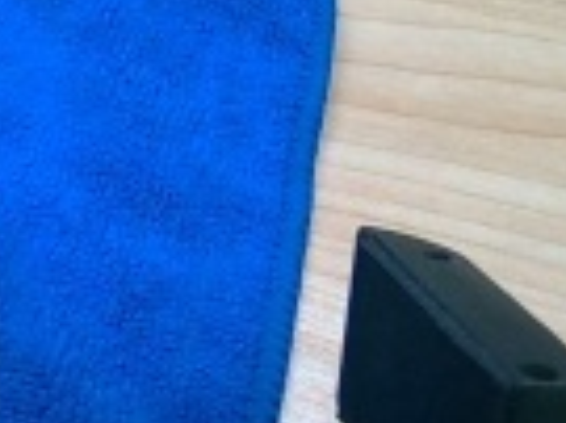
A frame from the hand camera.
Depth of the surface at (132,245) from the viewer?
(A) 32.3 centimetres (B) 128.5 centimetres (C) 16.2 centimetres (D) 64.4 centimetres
C
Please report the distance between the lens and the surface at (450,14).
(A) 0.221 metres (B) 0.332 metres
A
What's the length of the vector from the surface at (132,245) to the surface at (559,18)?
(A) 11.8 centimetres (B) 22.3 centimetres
A
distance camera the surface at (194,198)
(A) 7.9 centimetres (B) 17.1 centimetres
B
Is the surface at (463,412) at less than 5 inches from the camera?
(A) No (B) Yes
B
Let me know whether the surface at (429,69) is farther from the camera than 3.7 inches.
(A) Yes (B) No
A
